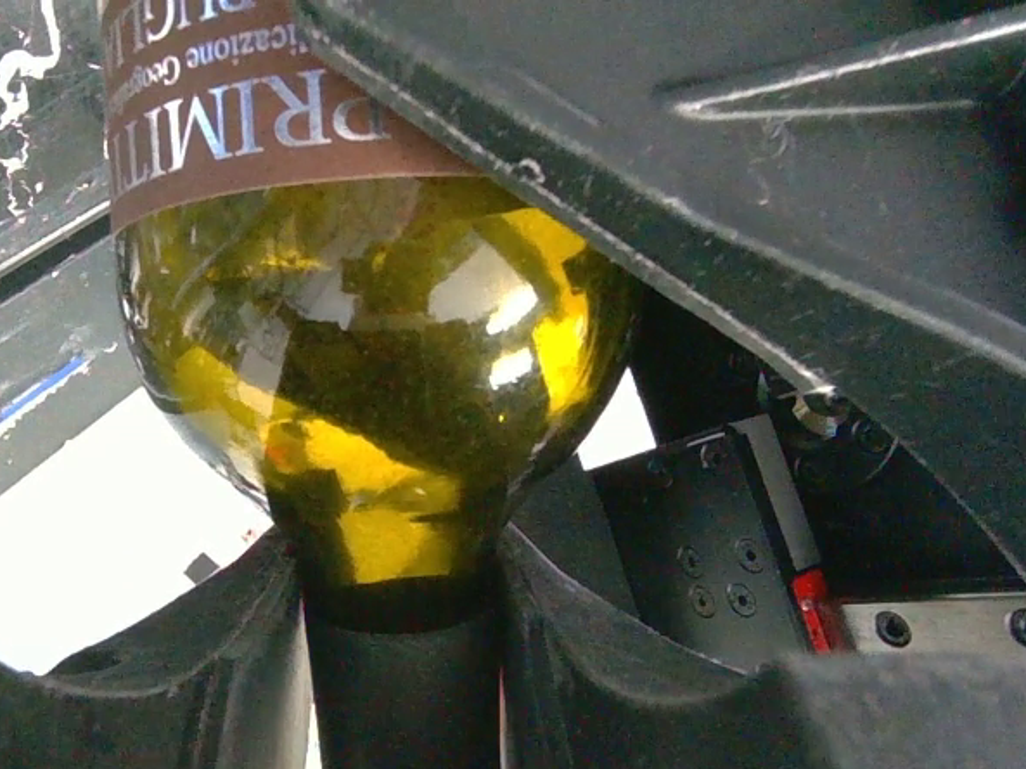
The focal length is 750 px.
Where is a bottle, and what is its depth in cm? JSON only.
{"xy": [379, 321], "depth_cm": 7.7}
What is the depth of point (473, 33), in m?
0.064
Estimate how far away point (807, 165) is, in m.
0.072
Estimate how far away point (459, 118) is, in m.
0.065
